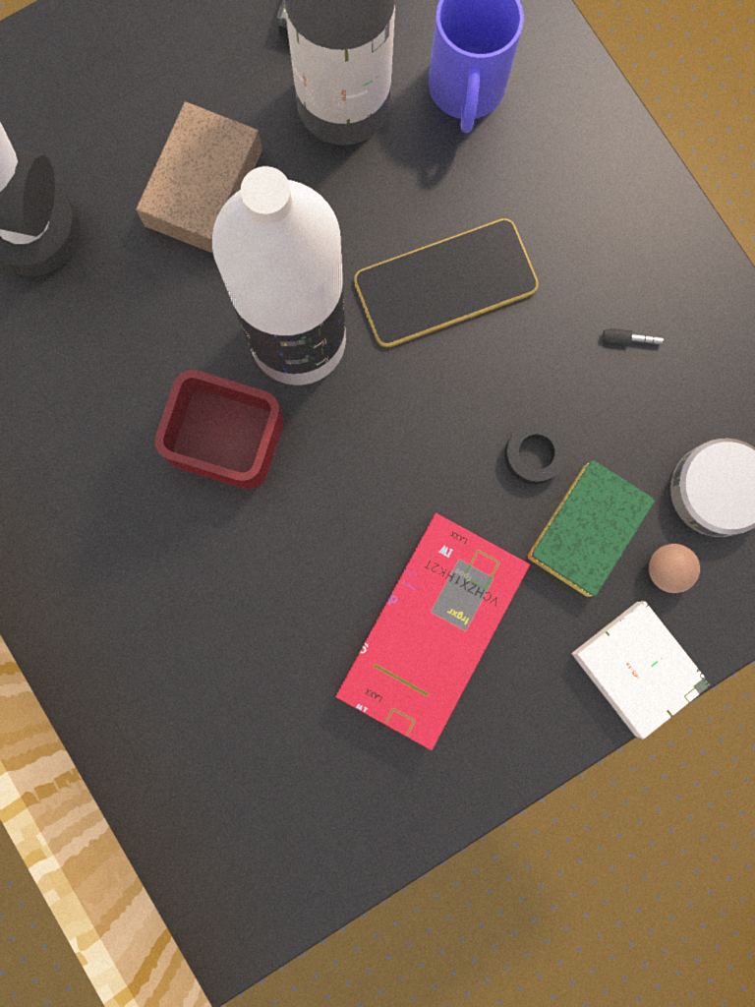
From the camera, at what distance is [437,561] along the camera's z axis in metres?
0.851

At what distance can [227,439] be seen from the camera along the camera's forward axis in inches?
35.22

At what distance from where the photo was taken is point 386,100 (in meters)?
0.906

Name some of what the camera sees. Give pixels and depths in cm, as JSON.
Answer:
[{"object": "bin", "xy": [219, 429], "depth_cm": 89.6}, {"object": "box", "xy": [198, 174], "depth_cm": 88.7}]

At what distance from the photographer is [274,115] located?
93.6cm

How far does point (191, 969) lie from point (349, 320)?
0.583m

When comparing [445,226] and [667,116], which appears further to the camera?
[667,116]

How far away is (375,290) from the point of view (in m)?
0.908

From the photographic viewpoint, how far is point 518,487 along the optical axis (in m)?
0.897

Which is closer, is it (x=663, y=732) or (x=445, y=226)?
(x=445, y=226)

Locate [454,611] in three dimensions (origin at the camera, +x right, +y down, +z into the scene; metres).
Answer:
(0.066, 0.092, 0.846)

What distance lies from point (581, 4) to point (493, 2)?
120.1cm

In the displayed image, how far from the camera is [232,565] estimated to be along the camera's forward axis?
2.899 ft

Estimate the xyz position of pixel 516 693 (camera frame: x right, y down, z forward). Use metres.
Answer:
(0.122, 0.167, 0.874)

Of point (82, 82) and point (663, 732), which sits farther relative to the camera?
point (663, 732)

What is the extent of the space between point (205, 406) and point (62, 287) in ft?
0.574

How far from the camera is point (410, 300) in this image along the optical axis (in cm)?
90.8

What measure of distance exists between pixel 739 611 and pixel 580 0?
1482mm
